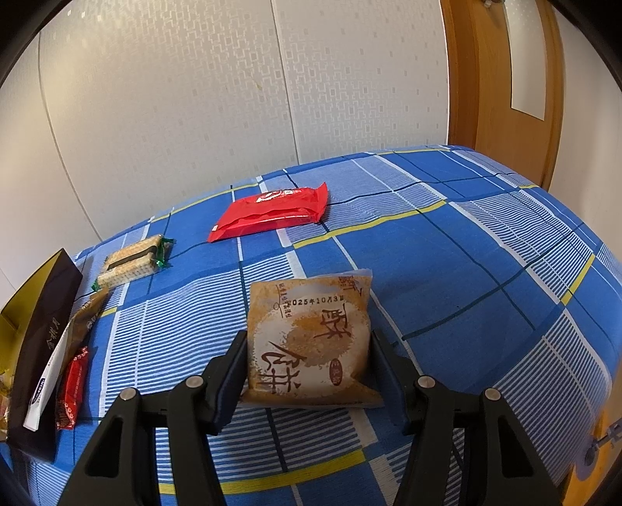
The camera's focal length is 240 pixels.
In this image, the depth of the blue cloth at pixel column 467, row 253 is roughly one hundred sixty-one millimetres.
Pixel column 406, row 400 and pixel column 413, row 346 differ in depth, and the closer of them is pixel column 406, row 400.
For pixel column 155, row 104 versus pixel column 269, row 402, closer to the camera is pixel column 269, row 402.
